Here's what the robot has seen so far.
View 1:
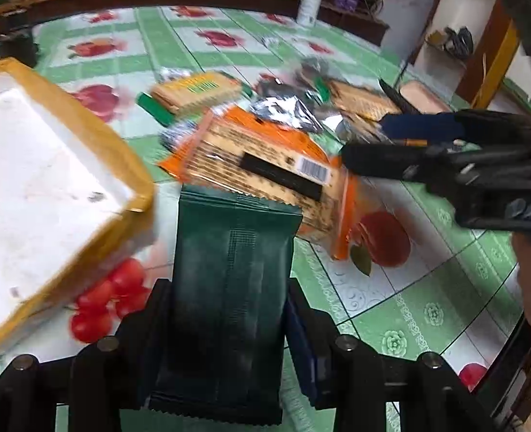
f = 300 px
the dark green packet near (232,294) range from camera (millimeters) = 105
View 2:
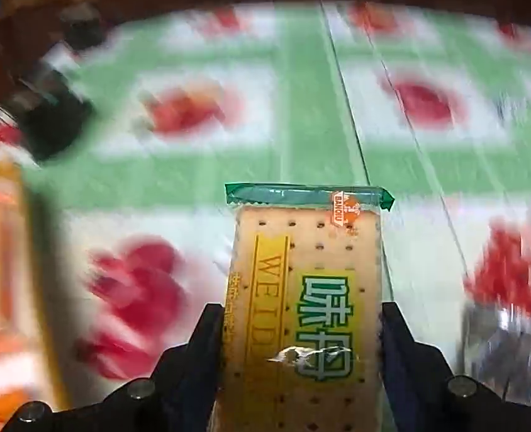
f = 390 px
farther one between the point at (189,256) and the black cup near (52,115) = black cup near (52,115)
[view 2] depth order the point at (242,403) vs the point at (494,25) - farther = point at (494,25)
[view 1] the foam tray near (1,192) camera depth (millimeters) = 155
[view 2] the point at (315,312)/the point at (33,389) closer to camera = point at (315,312)
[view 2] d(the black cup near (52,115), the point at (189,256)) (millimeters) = 172
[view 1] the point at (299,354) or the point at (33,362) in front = point at (33,362)
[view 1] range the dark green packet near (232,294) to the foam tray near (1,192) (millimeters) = 193
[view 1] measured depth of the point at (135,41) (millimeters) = 370
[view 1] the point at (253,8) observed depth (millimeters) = 1208
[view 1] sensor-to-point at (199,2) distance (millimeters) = 1070
